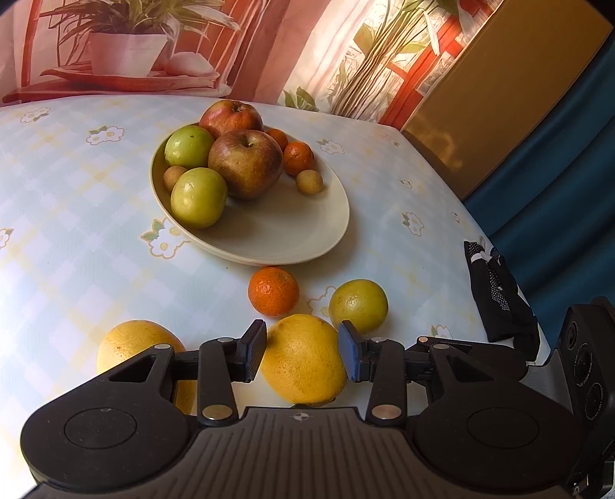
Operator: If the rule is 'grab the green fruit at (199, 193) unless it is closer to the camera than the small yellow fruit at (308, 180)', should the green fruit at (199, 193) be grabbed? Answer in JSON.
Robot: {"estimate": "no"}
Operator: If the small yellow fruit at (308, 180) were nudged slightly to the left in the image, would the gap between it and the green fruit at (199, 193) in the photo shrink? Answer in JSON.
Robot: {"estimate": "yes"}
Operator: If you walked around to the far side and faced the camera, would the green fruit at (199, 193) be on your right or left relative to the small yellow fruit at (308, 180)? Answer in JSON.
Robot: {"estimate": "right"}
